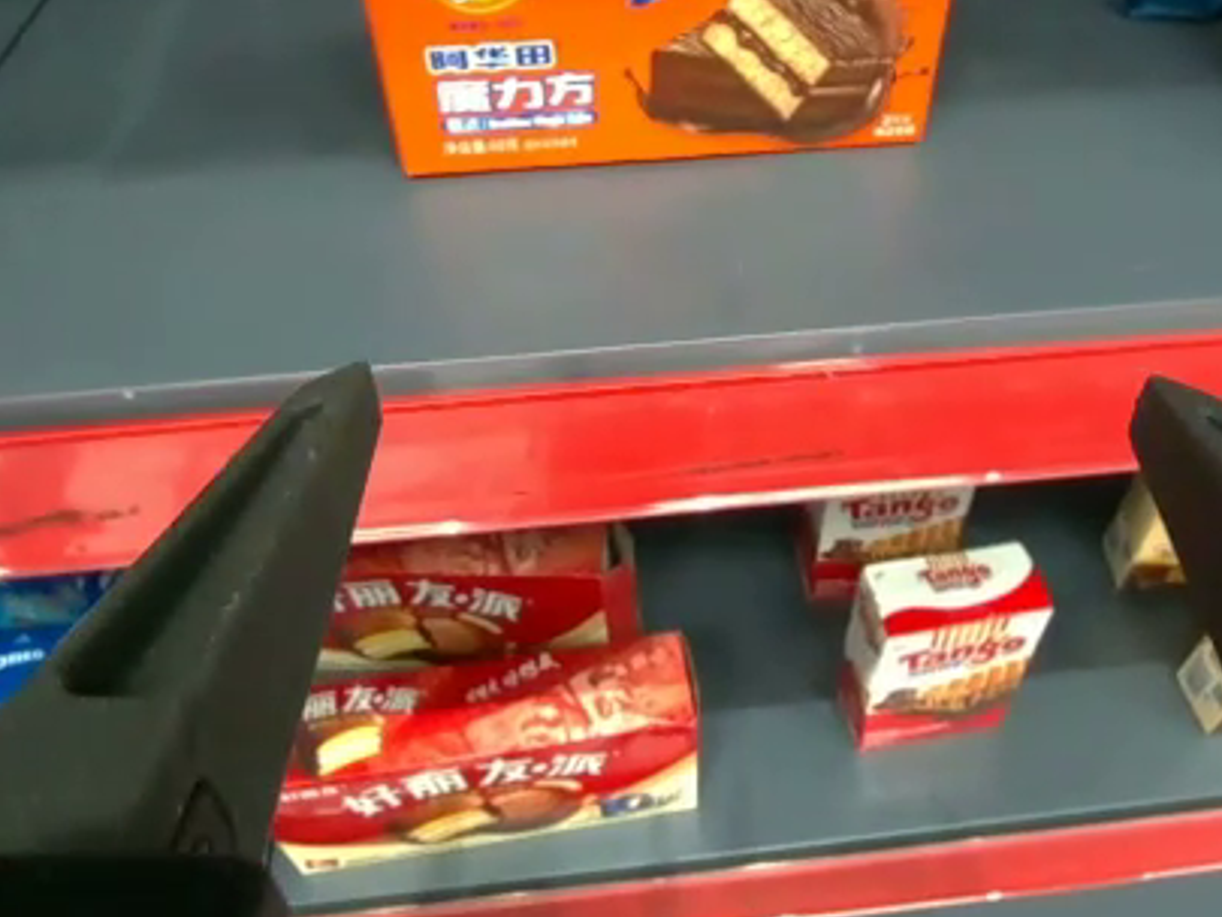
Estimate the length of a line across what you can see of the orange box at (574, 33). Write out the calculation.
True size ≈ 17.4 cm
Edges: (372, 33), (942, 33)
Size in the image = 942 - 372 = 570 px
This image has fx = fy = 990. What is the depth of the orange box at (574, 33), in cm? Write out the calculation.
Depth = focal length * true size / size in the image = 990 * 17.4 / 570 = 30.2 cm
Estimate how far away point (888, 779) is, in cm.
60.9
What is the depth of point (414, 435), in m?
0.268
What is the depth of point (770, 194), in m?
0.321
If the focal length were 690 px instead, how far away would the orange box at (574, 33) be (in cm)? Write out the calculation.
Depth = focal length * true size / size in the image = 690 * 17.4 / 570 = 21.1 cm
